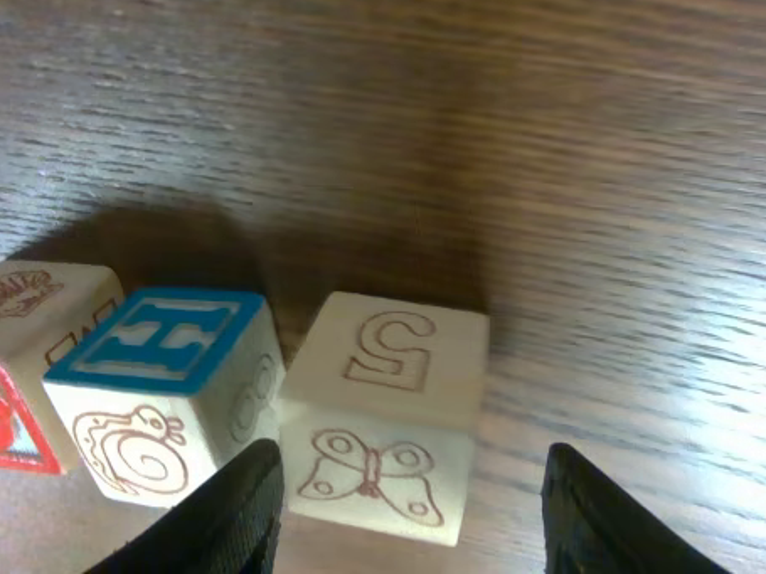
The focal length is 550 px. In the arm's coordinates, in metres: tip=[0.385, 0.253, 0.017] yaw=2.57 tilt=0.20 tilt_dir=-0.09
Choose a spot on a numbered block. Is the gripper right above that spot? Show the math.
Numbered block: at (386, 379)
Going straight down, the gripper lands at: (408, 469)
Error right in the picture ≈ -0.004 m
Error up in the picture ≈ 0.019 m
Picture right, in the arm's axes = (cos(yaw), sin(yaw)) = (cos(2.57), sin(2.57)) = (-0.841, 0.541)
Picture up, in the arm's axes = (-sin(yaw), cos(yaw)) = (-0.541, -0.841)
Move = error right × picture right + error up × picture up = -0.004 × (-0.841, 0.541) + 0.019 × (-0.541, -0.841) = (-0.007, -0.018) m
Target = tip + move = (0.385, 0.253) + (-0.007, -0.018) = (0.378, 0.235) m
Length of the move = √((-0.007)² + (-0.018)²) = 0.019 m
Lined up (within 0.02 m)? 0.019 < 0.02, so yes
